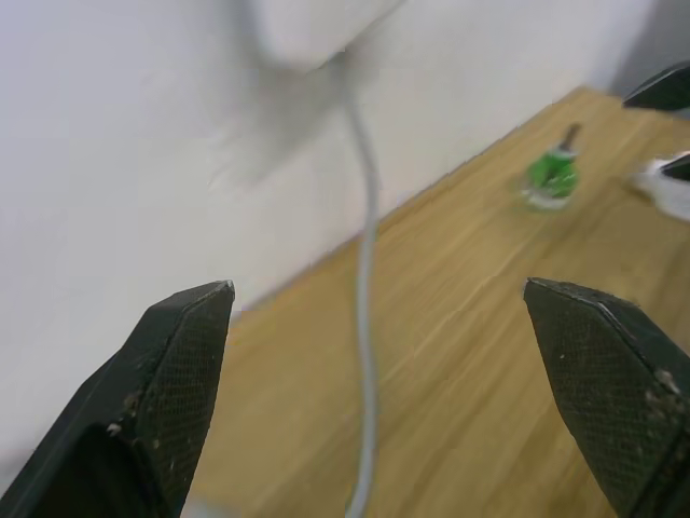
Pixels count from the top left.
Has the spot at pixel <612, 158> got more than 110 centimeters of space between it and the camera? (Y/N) N
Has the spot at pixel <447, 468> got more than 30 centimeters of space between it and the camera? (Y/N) N
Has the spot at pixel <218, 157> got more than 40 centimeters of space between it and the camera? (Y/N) N
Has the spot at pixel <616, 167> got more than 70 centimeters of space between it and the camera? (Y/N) N
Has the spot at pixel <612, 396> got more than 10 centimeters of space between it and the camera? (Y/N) N
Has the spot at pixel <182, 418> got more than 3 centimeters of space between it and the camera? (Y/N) Y
